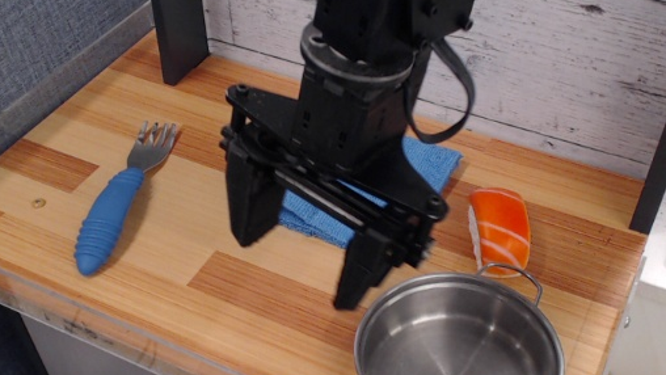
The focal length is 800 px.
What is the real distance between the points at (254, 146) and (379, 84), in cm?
7.3
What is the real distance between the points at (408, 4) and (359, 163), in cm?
7.1
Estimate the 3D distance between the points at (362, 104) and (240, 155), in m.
0.066
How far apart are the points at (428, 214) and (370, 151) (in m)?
0.035
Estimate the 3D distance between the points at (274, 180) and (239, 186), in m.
0.015
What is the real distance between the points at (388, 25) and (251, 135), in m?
0.088
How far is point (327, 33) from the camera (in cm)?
27.2
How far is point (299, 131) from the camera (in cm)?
29.9
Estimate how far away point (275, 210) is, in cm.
36.0
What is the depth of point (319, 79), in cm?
28.2
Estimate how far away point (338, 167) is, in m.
0.296
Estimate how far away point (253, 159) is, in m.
0.320
